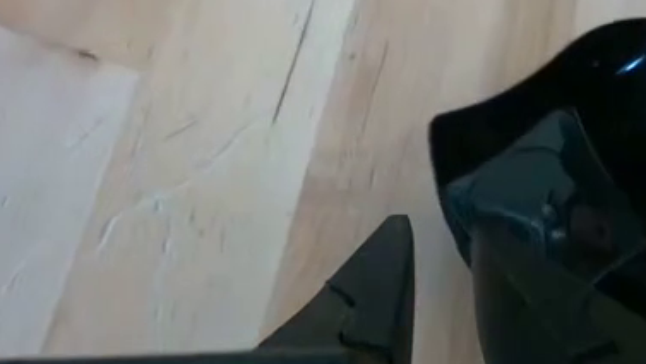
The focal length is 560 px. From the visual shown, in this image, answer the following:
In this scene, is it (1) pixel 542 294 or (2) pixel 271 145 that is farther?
(2) pixel 271 145

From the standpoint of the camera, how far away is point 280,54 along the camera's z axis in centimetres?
14.8

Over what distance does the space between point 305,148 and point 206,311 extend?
0.05 metres

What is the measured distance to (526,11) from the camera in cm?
16.5

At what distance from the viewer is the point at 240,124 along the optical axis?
145 millimetres

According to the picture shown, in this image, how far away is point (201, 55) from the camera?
14.4 cm

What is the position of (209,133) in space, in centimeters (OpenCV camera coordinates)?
(-2.8, -1.3, 14.4)

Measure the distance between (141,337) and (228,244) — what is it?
0.03 meters

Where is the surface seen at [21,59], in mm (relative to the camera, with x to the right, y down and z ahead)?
(-69, -29, 136)

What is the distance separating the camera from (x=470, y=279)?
15.6cm

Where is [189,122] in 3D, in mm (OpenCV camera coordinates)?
(-33, -15, 143)

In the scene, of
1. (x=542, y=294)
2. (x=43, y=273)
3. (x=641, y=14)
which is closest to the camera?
(x=542, y=294)

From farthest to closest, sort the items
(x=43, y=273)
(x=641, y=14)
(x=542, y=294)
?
(x=641, y=14), (x=43, y=273), (x=542, y=294)

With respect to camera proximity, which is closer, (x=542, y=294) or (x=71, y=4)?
(x=542, y=294)

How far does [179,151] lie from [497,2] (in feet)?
0.34

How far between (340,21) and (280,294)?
7.4cm

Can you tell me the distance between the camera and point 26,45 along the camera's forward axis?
0.14 metres

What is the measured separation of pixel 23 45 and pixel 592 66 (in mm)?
136

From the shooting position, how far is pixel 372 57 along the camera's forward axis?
0.503 feet

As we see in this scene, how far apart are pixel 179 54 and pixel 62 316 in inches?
2.61

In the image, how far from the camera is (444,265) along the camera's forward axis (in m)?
0.15

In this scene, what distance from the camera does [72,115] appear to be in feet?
0.45

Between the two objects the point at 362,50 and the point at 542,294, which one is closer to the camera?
the point at 542,294
